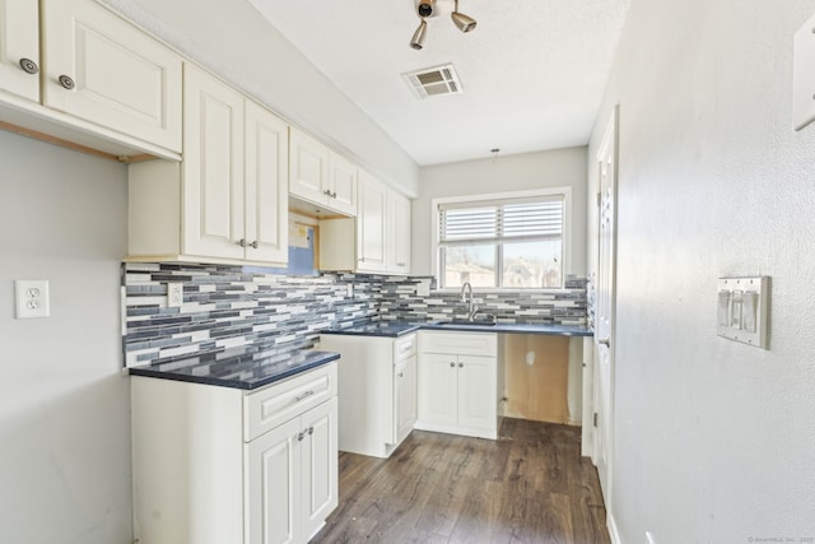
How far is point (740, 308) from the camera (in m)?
0.620
